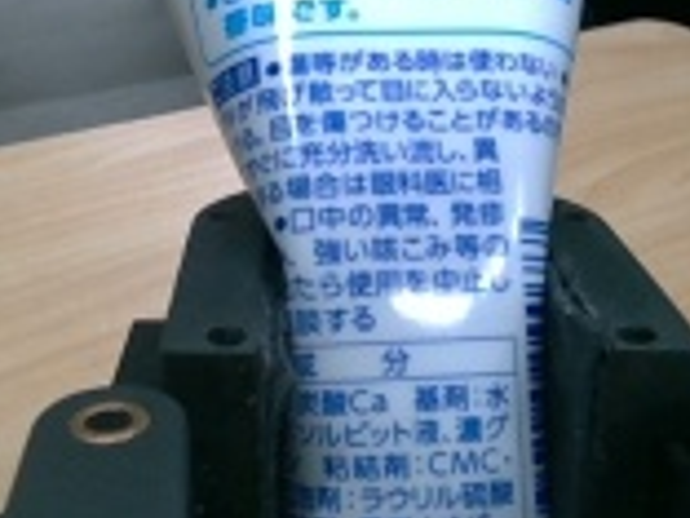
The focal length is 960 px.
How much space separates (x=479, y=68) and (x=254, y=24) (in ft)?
0.071

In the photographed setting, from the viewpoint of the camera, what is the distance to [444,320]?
0.289ft

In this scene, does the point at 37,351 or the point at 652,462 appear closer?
the point at 652,462

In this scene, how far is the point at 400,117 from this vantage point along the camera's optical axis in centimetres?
8.9

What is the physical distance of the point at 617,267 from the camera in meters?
0.092

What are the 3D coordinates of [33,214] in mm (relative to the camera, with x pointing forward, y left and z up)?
(346, 114, 16)

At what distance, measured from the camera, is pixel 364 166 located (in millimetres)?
89

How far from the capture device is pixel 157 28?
175.7 centimetres

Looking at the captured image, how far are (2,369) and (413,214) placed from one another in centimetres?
22.7

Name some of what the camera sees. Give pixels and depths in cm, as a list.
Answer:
- tube (395, 86): 8.9 cm

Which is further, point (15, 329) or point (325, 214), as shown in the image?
point (15, 329)

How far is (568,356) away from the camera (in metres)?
0.086

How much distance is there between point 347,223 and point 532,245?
1.8 cm

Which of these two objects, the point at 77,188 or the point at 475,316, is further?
the point at 77,188

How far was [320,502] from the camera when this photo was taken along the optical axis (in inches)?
3.41

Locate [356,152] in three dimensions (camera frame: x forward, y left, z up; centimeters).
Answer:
(8.9, -0.1, 1.0)

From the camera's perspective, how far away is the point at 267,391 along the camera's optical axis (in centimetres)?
7.9

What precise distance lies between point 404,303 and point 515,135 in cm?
1.9
